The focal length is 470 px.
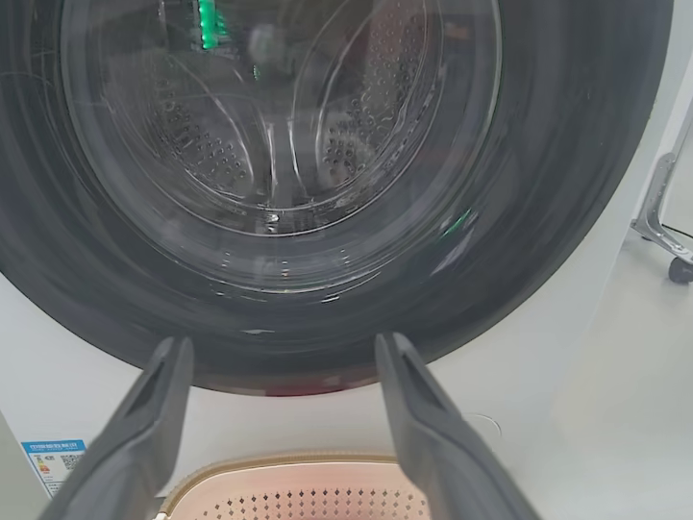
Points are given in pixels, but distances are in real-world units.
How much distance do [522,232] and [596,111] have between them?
0.087 metres

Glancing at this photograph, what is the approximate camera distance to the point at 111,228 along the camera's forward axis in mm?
335

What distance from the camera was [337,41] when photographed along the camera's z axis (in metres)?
0.343

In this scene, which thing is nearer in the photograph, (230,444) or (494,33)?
(494,33)

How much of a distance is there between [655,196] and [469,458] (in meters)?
1.227

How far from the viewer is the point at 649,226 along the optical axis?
1.128 metres

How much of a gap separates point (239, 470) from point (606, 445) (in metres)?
0.490

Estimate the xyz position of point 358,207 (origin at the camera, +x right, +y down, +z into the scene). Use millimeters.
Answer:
(9, -42, 398)

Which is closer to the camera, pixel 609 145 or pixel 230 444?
pixel 609 145

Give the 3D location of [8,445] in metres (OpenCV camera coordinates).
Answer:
(-0.434, 0.241, 0.553)

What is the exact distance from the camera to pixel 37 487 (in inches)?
20.05

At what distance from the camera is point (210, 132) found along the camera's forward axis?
0.363m

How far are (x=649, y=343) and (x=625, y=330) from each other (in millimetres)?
41

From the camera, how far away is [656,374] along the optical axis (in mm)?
790

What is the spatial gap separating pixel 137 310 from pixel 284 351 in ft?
0.389

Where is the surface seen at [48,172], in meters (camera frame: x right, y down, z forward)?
(-0.207, -0.061, 0.308)

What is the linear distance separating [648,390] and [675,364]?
0.098 meters

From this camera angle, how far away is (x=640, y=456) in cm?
64.5

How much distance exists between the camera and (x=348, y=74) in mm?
355

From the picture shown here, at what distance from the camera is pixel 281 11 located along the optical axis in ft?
1.069
